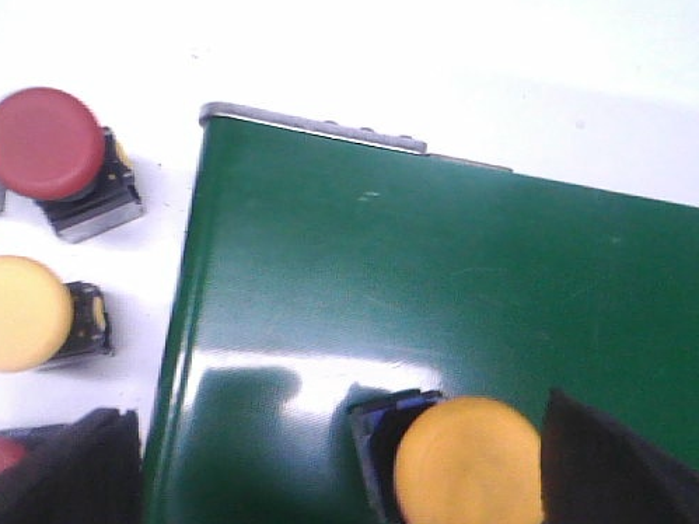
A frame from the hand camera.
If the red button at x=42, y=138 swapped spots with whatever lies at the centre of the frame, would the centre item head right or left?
Left
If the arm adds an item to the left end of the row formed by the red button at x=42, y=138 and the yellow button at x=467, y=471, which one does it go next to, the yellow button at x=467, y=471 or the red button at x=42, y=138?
The red button
